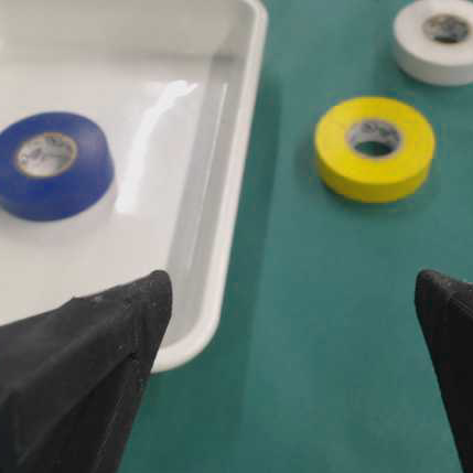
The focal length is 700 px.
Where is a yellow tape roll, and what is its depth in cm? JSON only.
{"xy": [375, 142], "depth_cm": 45.9}
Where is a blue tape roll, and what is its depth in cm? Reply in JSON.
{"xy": [50, 170], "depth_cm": 43.5}
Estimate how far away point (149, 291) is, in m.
0.151
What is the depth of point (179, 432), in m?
0.351
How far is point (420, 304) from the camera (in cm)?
15.7
